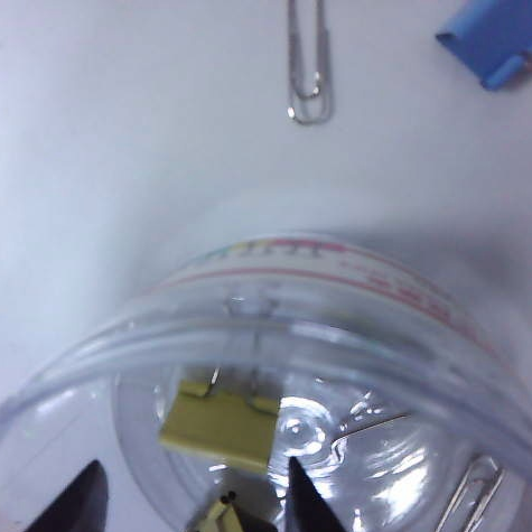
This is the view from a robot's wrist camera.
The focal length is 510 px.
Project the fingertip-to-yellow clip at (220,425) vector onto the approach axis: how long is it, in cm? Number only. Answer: 1.6
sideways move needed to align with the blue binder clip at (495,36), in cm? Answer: right: 5.4
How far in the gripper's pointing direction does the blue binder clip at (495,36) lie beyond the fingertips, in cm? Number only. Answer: 4.2
